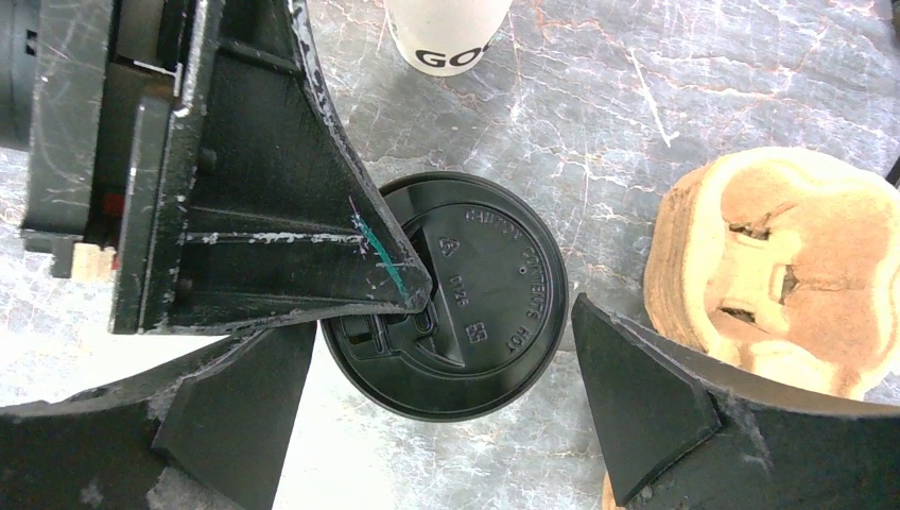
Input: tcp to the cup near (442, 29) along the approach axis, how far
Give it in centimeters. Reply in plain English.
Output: Close to 14.8cm.
